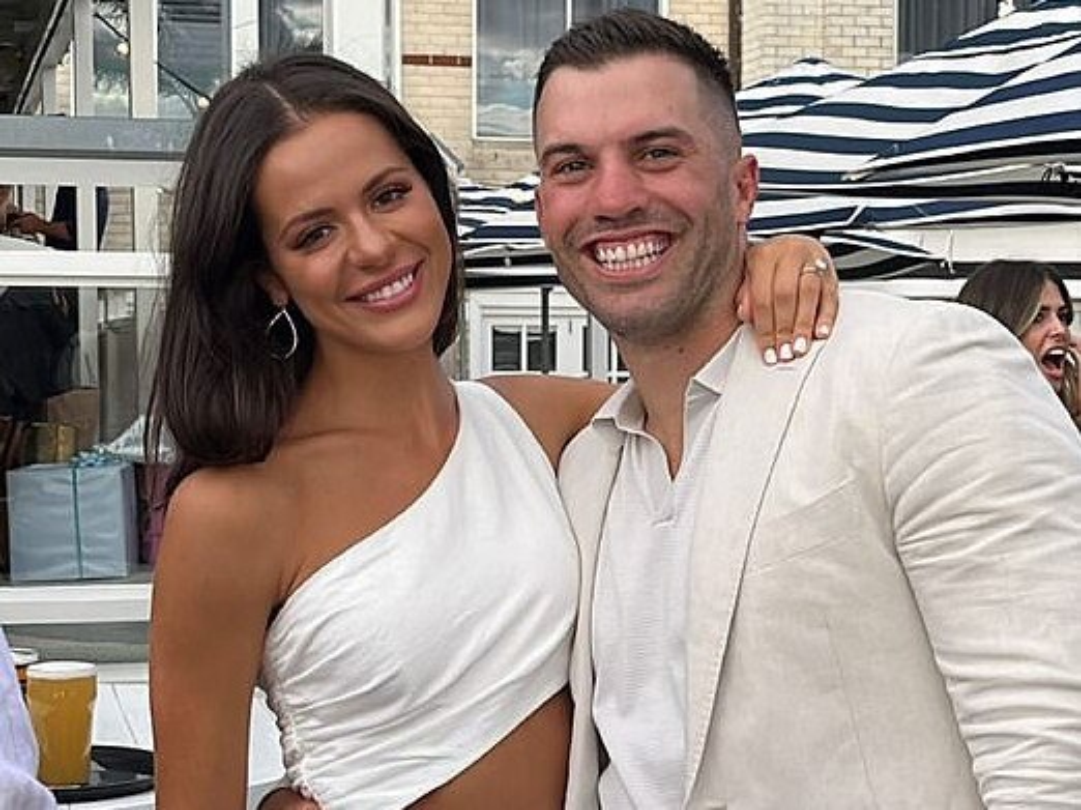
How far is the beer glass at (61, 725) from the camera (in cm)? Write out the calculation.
Edges: (61, 661), (61, 788)
Real size ≈ 21.8 cm
Size in pixels = 788 - 661 = 127 px
Focal length ≈ 1730 px
Depth = focal length · real size / size in pixels = 1730 · 21.8 / 127 = 297.0 cm
